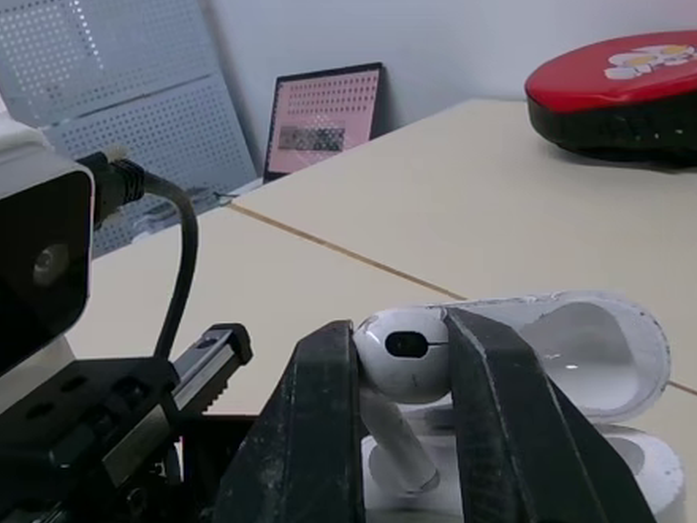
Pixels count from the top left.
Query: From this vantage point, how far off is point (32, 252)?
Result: About 11.4 centimeters.
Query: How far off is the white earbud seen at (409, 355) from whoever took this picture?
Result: About 9.1 centimeters.
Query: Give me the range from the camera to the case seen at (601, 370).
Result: About 10.0 centimeters.
